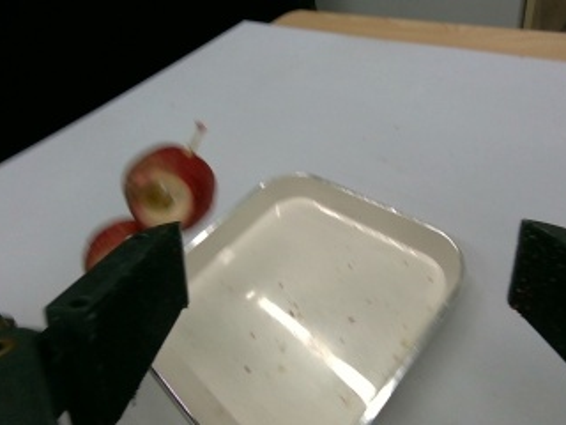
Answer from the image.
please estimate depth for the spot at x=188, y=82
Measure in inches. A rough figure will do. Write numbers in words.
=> Nineteen inches.
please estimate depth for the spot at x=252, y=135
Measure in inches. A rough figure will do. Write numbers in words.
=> Fourteen inches.
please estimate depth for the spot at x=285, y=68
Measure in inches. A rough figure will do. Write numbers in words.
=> Seventeen inches.
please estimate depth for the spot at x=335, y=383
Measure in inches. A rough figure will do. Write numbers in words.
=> Seven inches.
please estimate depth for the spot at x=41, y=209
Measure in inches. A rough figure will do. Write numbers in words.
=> Fourteen inches.
